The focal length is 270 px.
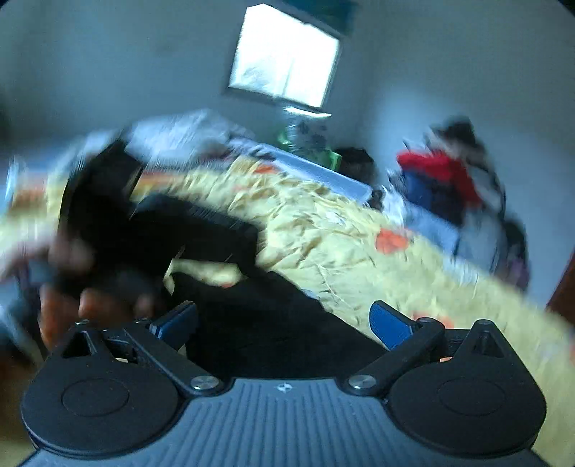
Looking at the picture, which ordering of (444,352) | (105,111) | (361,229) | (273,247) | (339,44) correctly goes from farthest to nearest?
(339,44)
(105,111)
(361,229)
(273,247)
(444,352)

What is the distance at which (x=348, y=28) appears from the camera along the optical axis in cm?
200.1

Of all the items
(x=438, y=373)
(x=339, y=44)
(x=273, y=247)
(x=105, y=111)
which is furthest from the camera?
(x=339, y=44)

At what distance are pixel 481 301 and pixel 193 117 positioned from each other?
120.1 cm

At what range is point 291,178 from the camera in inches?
28.71

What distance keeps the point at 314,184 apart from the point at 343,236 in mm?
310

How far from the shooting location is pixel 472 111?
1638 mm

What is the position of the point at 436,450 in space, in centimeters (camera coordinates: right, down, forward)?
(2.7, 3.8, 3.2)

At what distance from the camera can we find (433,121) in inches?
76.46

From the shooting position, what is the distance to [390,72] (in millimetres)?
2171

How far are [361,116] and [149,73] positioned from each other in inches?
82.19

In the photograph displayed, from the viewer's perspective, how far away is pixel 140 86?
4.751 ft

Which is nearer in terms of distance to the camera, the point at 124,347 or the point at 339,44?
the point at 124,347

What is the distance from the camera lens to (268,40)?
5.863 ft

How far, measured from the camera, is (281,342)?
220 mm

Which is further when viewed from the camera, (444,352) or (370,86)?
(370,86)

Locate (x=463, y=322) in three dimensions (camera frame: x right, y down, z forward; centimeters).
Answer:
(23.3, 10.6, 28.9)

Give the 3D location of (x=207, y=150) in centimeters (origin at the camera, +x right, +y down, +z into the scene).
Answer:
(-31.3, -35.8, 97.3)

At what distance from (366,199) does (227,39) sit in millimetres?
1767

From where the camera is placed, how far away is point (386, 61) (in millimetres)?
2172

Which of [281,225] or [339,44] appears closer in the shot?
[281,225]

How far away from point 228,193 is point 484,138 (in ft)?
7.026

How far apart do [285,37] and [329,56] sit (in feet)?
1.627
